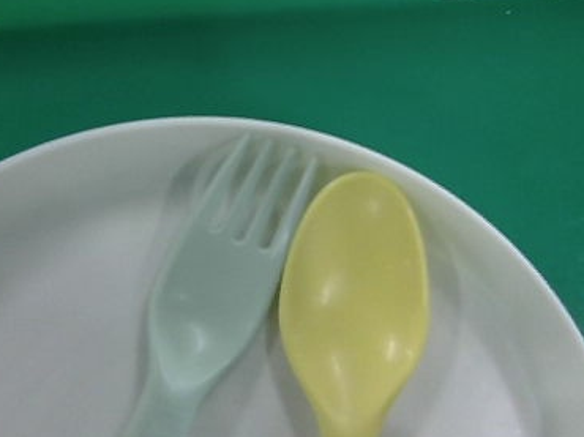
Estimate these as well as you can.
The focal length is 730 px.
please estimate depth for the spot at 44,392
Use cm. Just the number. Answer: 17.0
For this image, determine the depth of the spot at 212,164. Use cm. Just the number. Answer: 16.2
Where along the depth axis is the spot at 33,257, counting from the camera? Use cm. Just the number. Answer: 16.7
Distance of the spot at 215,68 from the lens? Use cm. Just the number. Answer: 17.4
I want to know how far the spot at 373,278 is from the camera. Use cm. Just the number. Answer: 16.3
